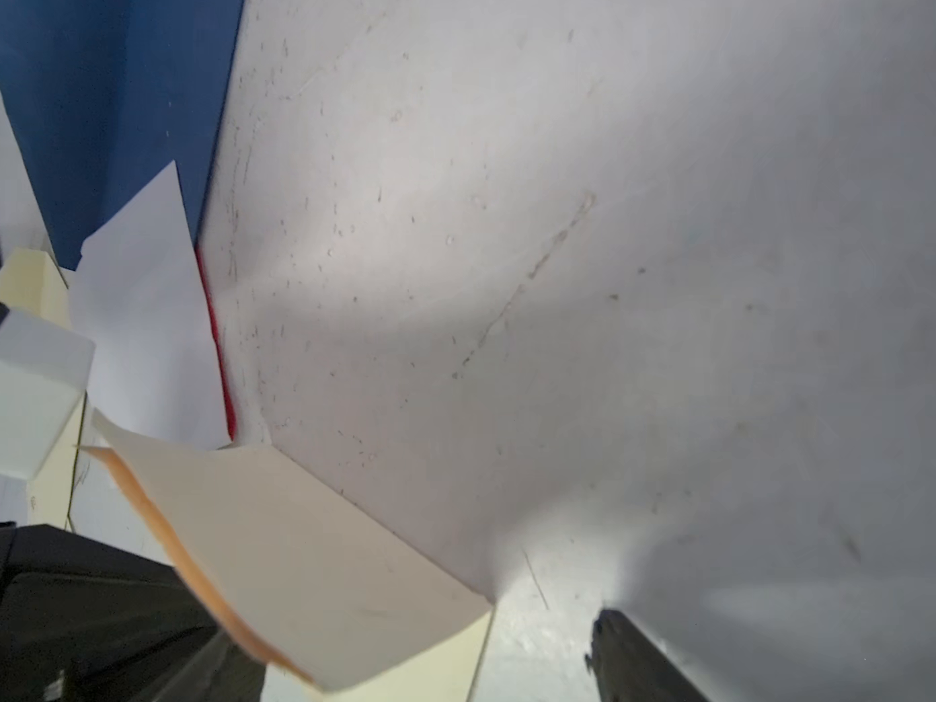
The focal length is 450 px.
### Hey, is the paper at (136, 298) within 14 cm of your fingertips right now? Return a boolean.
false

